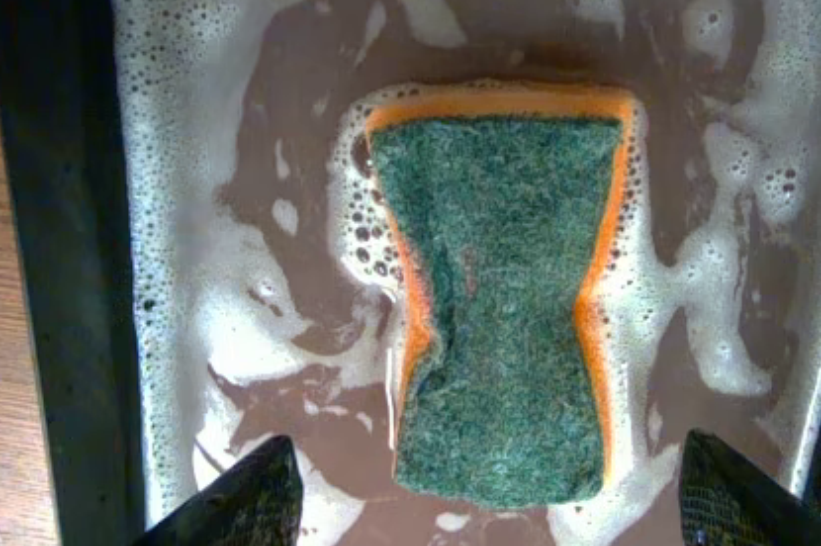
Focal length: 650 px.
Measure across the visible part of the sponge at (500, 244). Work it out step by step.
Physical span ≈ 9.3 cm
Edges: (500, 88), (500, 507)
Apparent span = 507 - 88 = 419 px
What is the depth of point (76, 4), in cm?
14.3
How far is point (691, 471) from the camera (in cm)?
9.1
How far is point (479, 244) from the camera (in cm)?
13.3
